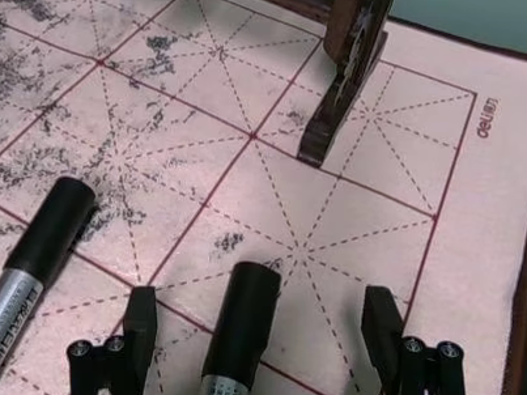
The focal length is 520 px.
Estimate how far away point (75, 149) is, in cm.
25.5
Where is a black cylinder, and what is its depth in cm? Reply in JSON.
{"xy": [249, 304], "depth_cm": 19.1}
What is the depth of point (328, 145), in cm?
25.2
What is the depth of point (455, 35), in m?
0.335
